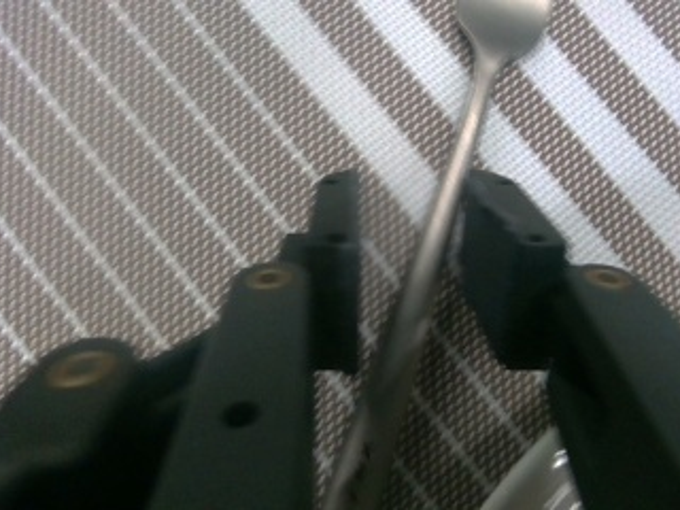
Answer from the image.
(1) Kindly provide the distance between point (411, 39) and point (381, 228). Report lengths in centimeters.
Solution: about 4.8 centimeters
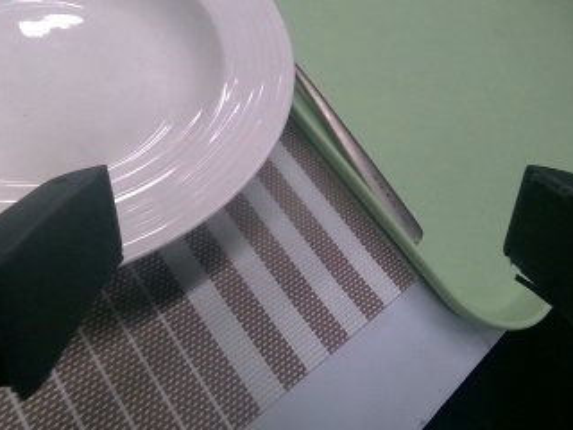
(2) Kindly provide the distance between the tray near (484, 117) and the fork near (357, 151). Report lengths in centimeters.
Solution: about 9.7 centimeters
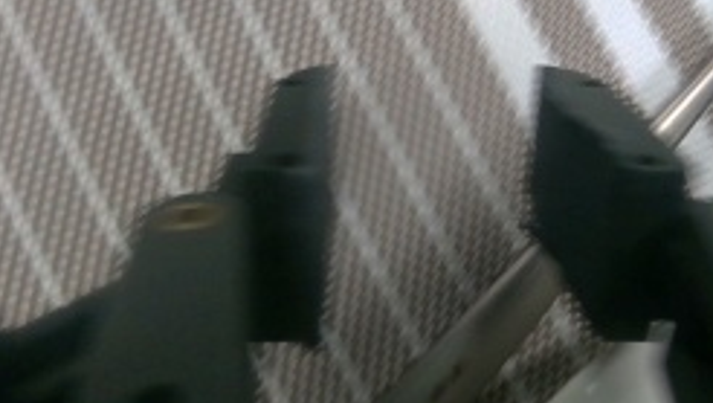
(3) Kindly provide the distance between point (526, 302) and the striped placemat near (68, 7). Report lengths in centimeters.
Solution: about 10.1 centimeters
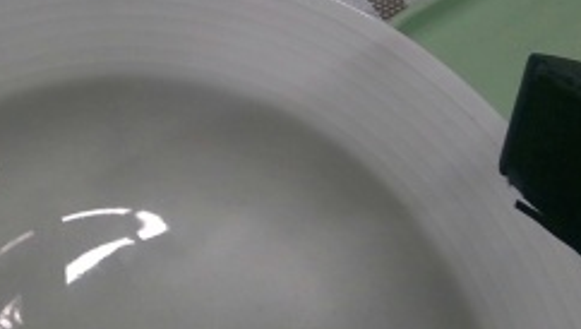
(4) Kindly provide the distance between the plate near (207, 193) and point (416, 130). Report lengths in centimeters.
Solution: about 5.3 centimeters
